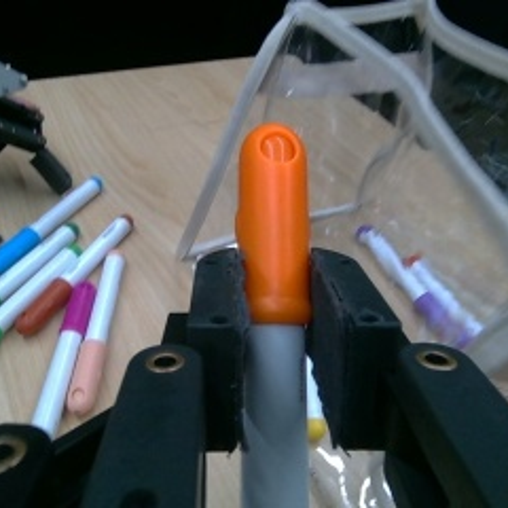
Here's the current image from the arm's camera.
* **the orange marker at (271, 227) width across (centimetres):** 1.9
* **the orange marker at (271, 227) camera distance (centimetres):** 11.4
